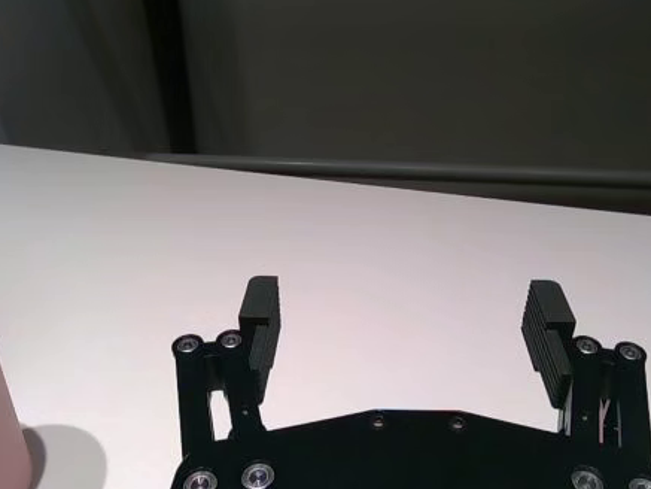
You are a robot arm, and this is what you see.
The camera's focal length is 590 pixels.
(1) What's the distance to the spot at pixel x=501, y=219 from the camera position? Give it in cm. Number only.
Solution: 42.1
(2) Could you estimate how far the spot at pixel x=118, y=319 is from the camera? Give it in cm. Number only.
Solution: 34.7
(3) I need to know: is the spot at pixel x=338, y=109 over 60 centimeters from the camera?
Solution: yes
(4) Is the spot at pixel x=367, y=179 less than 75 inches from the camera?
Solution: yes
